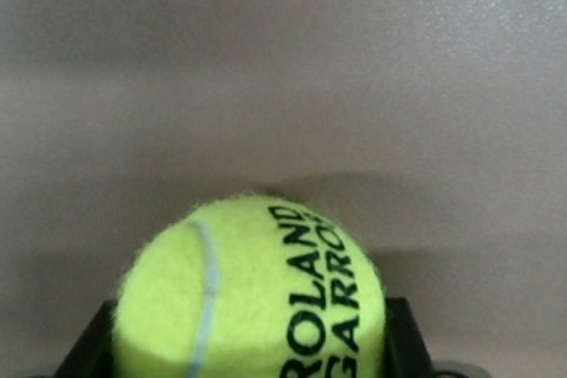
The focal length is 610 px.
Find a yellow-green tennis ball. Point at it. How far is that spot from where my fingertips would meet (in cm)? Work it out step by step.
Where the fingertips would meet: at (255, 326), depth ≈ 16.4 cm
Yellow-green tennis ball: at (248, 318), depth ≈ 12.0 cm
Ahead = object depth - fingertip depth = 12.0 - 16.4 = -4.4 cm
Right of the fingertips ≈ 0.2 cm
Down from the fingertips ≈ -1.8 cm
Total distance = √(ahead² + right² + down²) = √((-4.4)² + 0.2² + (-1.8)²) = 4.8 cm
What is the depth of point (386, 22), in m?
0.16
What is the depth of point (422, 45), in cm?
16.0
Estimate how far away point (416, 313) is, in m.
0.17
